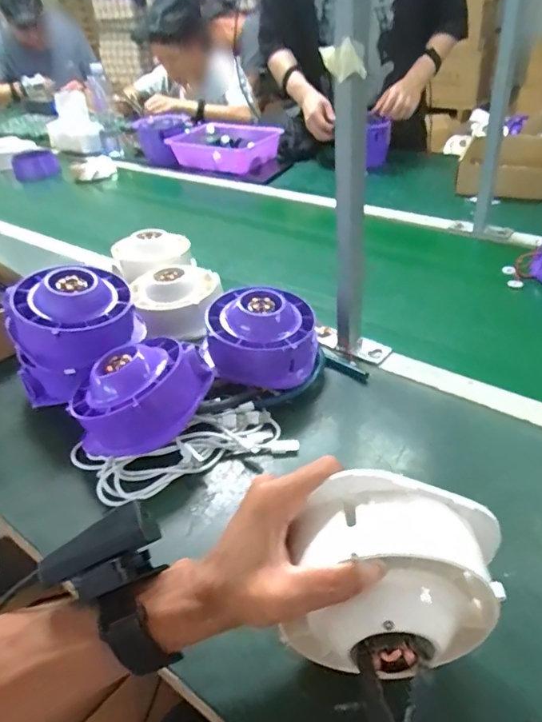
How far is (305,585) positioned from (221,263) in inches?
28.73

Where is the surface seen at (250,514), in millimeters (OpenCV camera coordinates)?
(-12, 93, 299)

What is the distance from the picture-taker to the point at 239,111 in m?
1.802

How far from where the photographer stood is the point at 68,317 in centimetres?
56.6

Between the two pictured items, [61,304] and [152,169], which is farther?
[152,169]

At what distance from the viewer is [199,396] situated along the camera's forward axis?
1.715 ft

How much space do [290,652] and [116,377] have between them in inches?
11.97

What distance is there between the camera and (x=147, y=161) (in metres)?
1.487

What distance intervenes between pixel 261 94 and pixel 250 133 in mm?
1216

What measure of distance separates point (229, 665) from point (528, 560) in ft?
0.825

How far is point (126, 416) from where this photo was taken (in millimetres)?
542

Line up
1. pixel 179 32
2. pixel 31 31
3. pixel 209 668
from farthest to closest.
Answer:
pixel 31 31 → pixel 179 32 → pixel 209 668

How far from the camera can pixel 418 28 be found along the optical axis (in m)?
1.325

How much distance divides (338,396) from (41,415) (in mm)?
354

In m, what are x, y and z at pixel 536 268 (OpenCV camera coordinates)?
(0.406, -0.141, 0.751)

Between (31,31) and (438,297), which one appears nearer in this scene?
(438,297)

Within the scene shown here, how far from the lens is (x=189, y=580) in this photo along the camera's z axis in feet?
1.017

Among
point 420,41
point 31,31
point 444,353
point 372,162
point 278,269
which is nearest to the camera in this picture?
point 444,353

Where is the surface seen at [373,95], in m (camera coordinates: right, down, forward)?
(0.262, -0.674, 1.281)

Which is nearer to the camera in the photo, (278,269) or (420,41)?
(278,269)

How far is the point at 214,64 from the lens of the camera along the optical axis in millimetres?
2052

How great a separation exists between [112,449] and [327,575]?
0.330 metres

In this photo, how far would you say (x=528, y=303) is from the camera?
735mm
